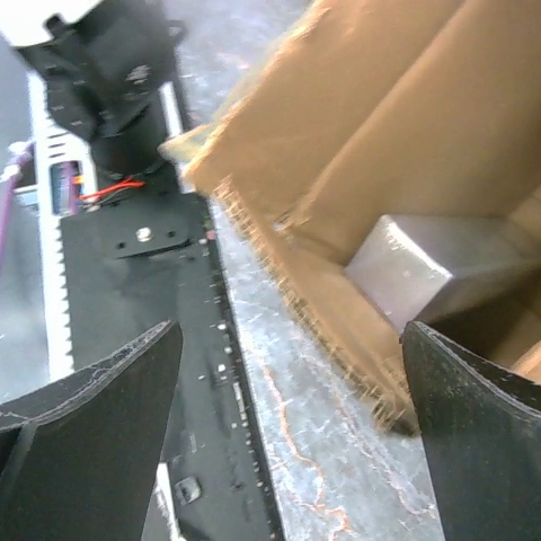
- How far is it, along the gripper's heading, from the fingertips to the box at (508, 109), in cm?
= 12
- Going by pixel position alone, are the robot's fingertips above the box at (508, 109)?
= no
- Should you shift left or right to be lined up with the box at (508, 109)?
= right
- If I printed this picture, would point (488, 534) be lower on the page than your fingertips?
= yes
